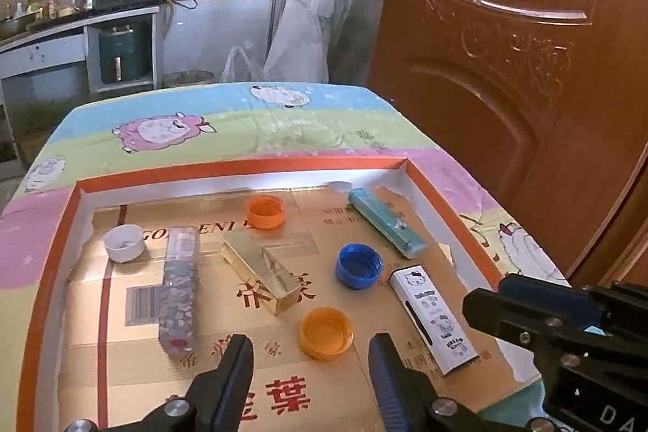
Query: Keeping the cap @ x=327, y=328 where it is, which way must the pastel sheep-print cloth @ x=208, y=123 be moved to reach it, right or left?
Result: right
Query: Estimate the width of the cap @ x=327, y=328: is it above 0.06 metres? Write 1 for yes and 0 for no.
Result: 0
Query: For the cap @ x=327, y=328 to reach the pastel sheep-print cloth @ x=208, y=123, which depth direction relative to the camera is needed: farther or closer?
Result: farther
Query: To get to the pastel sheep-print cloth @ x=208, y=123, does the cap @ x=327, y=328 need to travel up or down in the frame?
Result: up
